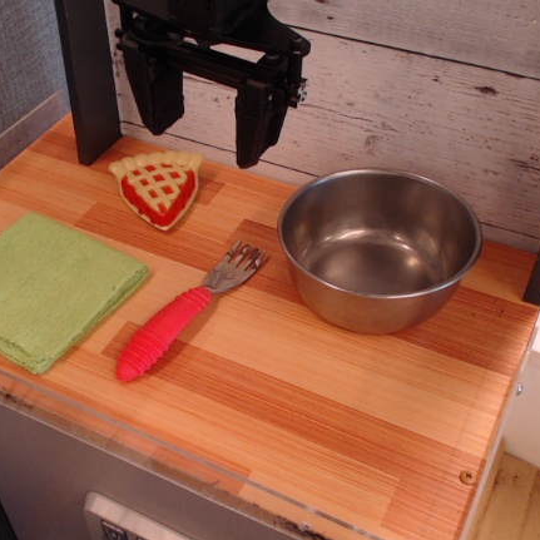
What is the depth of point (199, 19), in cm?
33.4
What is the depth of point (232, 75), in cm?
35.3
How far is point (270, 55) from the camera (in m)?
0.344
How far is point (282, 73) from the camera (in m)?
0.346
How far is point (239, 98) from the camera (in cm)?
34.7
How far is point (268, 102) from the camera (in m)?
0.345
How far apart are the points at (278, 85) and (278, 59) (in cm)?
1.2
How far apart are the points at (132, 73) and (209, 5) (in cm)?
6.3
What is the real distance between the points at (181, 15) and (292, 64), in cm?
5.4
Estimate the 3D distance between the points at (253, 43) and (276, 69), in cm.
1.6
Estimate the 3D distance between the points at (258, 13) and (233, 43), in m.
0.026
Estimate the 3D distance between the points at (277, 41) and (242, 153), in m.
0.059
